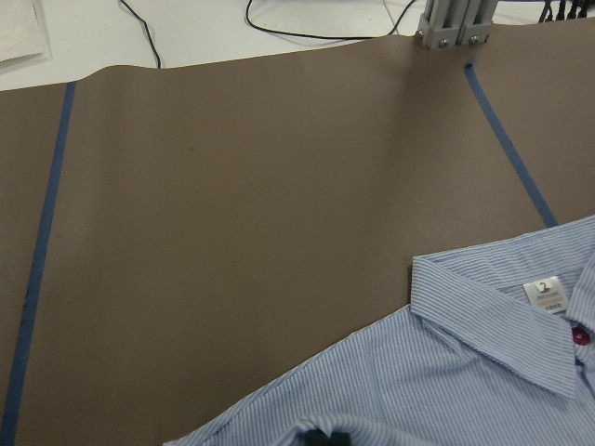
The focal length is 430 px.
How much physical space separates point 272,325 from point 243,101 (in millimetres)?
227

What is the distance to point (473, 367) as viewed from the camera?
27.6cm

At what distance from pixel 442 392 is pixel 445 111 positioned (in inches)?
9.93

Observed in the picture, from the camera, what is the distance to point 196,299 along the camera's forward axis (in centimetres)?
31.1

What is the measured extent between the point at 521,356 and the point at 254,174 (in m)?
0.24

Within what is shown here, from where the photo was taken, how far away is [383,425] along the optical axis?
0.25m

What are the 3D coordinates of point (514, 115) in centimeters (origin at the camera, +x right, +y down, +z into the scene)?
(19.9, -10.1, 39.6)

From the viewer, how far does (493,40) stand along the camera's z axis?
45.2 cm

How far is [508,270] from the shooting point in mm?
312

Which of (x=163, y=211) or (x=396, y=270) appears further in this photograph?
(x=163, y=211)

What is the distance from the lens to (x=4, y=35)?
65.6 cm

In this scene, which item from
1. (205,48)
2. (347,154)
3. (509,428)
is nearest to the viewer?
(509,428)

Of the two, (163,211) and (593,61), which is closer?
(163,211)

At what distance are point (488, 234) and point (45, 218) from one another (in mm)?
354

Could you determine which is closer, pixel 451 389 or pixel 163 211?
pixel 451 389

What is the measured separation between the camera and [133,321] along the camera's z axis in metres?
0.30

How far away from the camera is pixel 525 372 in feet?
0.89

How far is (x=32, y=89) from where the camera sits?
0.44 m

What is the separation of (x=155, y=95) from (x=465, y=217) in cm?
31.1

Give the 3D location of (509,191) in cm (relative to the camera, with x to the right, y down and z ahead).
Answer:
(17.1, -2.7, 35.1)

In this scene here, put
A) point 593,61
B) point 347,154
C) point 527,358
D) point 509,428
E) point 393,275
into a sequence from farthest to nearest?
point 593,61, point 347,154, point 393,275, point 527,358, point 509,428

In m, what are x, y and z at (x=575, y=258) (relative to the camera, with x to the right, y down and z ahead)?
(0.202, 0.024, 0.314)

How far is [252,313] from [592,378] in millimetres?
221
